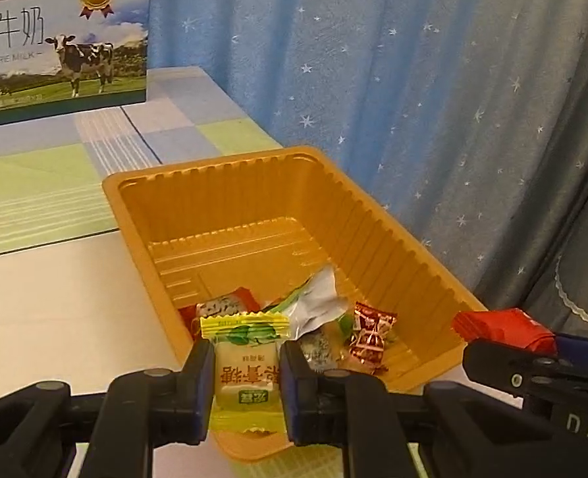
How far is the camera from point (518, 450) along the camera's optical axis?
0.068 meters

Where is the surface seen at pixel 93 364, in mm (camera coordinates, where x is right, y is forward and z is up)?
(-141, 321, -90)

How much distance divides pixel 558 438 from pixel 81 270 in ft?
1.280

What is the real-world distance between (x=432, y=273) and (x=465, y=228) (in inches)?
35.40

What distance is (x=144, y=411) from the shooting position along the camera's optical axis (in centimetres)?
8.1

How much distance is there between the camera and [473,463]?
0.067 m

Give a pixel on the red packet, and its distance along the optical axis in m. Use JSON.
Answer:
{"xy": [500, 326], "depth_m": 0.198}

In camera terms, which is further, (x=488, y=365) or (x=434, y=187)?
(x=434, y=187)

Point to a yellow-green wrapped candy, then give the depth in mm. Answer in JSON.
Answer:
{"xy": [244, 369], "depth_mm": 144}

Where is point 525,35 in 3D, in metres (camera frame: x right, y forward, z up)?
(0.509, 0.916, 0.431)

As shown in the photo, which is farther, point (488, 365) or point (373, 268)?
point (373, 268)

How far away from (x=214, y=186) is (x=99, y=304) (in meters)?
0.149

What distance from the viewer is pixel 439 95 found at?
1.061 meters

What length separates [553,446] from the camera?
0.067 metres

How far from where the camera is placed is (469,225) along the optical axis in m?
1.194

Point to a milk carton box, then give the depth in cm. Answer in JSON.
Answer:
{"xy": [45, 39], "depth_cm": 52.5}

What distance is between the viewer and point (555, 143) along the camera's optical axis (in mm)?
1168

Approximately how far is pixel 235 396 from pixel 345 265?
1.028ft

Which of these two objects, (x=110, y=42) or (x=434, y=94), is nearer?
(x=110, y=42)

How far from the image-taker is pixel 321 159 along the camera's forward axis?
476 millimetres

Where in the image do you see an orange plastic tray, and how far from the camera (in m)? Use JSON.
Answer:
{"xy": [401, 236], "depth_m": 0.395}
